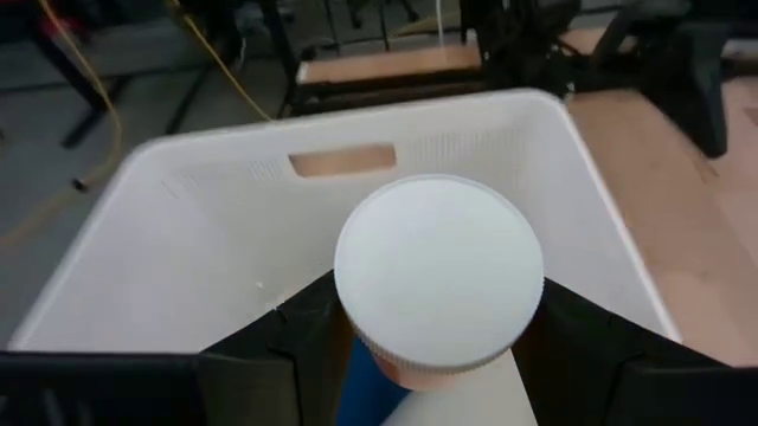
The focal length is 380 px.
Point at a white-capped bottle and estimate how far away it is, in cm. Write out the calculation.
Pixel: (438, 275)
Opposite edges: (399, 180), (482, 368)
Size in the image = √((482 - 399)² + (368 - 180)²) = 206 px
True size ≈ 4.5 cm
Depth = focal length · true size / size in the image = 380 · 4.5 / 206 = 8.3 cm
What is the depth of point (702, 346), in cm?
33.6
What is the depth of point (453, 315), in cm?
7.7
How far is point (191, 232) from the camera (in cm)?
30.8
